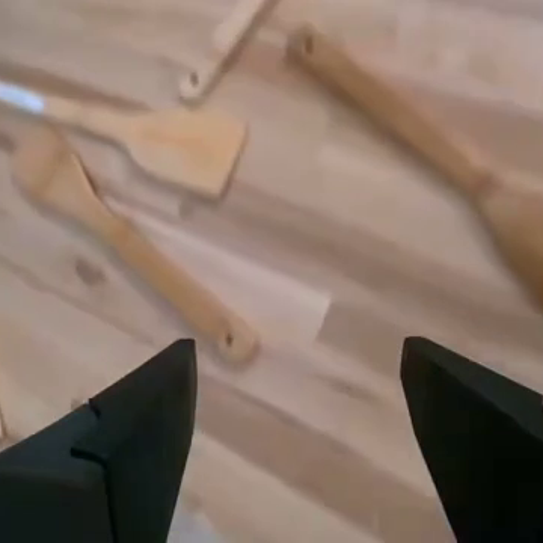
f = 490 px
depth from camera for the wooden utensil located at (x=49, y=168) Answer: Somewhere near 44.8 centimetres.
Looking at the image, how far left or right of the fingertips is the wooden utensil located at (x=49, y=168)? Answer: Roughly 20.6 centimetres left for the wooden utensil located at (x=49, y=168).
